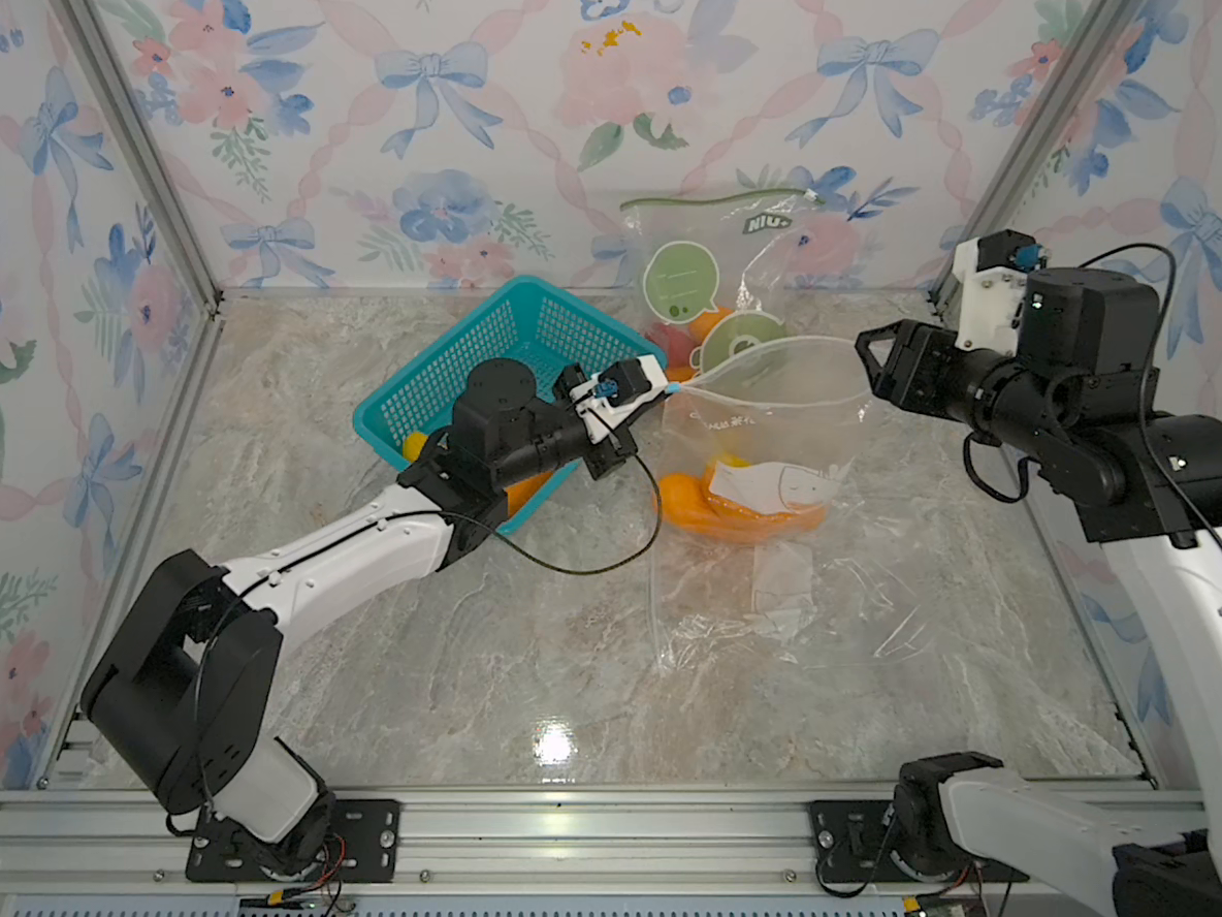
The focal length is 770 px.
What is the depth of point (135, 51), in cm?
95.2
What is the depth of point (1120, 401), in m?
0.466
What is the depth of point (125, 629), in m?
0.467
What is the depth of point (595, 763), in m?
0.806
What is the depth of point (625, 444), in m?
0.684
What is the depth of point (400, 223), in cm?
116.8
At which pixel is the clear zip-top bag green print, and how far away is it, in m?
(694, 257), 0.975 m
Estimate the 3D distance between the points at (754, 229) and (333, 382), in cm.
62.3
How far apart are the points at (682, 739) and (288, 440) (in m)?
0.625
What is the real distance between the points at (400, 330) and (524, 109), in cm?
38.2
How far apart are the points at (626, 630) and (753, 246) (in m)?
0.502
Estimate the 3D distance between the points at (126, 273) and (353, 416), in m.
0.389
